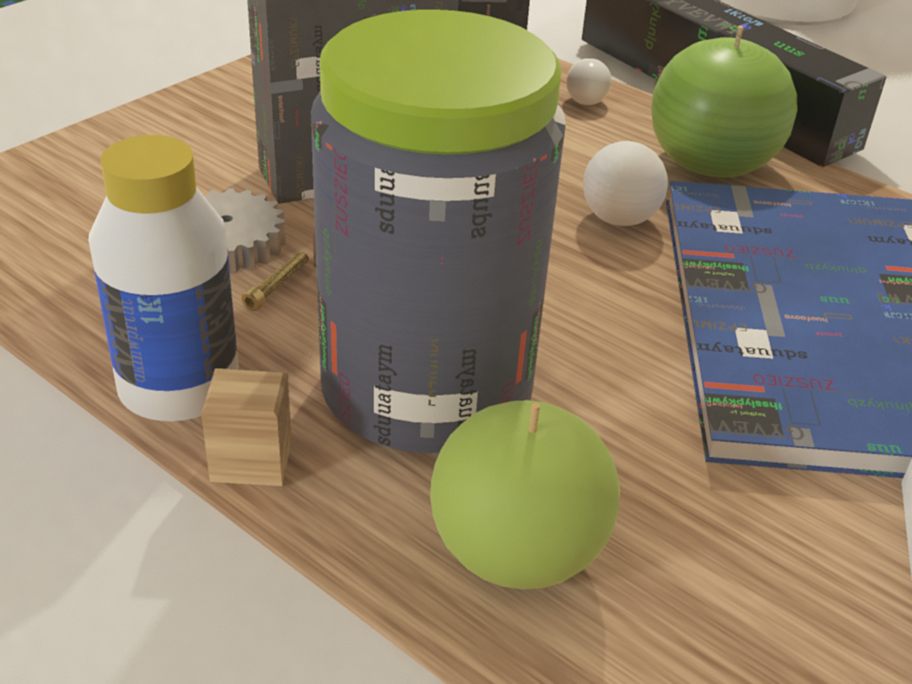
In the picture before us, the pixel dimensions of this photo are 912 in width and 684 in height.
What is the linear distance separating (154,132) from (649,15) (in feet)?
0.95

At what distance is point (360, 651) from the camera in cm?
34.4

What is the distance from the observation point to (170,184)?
36.5cm

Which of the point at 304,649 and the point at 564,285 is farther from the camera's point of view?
the point at 564,285

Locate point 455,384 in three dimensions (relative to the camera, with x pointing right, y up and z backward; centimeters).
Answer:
(0.0, -1.5, -38.1)

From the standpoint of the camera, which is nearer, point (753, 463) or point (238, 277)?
point (753, 463)

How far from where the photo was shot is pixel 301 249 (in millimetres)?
507

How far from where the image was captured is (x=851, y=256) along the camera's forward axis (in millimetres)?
504

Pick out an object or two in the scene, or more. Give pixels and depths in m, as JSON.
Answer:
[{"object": "box", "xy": [814, 69], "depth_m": 0.581}, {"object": "bolt", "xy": [272, 281], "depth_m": 0.476}]

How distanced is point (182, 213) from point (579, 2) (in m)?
0.47

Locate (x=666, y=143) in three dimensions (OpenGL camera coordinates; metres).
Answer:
(0.106, 0.100, -0.560)

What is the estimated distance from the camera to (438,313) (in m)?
0.36

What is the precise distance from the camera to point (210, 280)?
388 mm

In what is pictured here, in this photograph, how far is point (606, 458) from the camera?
346 millimetres

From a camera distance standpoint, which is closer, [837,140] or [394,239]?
[394,239]

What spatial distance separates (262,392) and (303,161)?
0.18 m

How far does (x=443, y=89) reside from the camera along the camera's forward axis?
330 millimetres

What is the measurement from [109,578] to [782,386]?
256 millimetres
